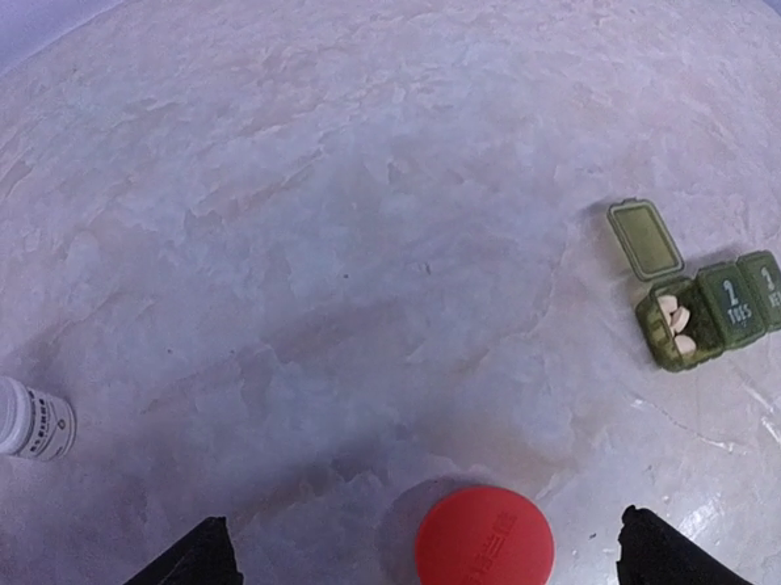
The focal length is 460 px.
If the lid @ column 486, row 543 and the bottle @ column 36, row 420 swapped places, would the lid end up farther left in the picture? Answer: yes
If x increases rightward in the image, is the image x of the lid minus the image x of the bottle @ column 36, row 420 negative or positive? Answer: positive
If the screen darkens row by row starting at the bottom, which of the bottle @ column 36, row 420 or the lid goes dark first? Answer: the lid
